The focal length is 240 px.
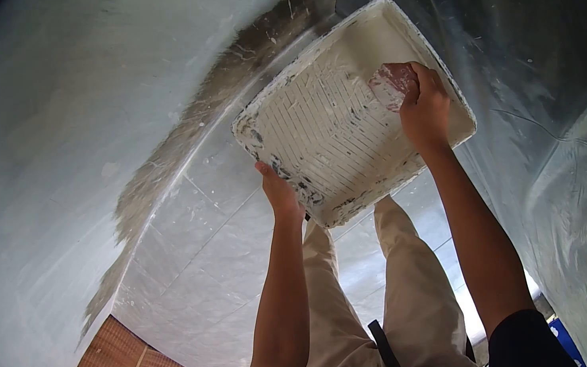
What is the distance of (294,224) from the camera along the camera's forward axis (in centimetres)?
40.6

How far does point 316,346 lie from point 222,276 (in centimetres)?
90.9

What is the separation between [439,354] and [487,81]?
53.4cm

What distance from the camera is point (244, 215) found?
1053 millimetres

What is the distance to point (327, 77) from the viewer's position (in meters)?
0.397

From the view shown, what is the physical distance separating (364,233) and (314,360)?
69.2 centimetres

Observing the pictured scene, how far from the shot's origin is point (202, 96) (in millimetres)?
561

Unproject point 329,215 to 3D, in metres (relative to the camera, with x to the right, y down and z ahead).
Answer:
(0.072, 0.064, 0.480)

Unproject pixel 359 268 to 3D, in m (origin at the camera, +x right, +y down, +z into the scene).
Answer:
(0.321, 0.416, 1.110)

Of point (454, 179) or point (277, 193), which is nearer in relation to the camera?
point (454, 179)

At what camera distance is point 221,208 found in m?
1.062

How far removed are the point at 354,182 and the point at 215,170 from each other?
704 mm

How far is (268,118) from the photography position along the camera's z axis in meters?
0.431

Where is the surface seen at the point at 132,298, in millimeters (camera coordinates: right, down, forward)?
(-1315, 863, 1472)

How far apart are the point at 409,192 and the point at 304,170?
65.1 centimetres

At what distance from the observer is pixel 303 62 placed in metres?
0.375

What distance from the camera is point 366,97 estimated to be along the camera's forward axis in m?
0.402

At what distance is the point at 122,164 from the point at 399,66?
542 millimetres

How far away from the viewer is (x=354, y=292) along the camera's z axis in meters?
1.184
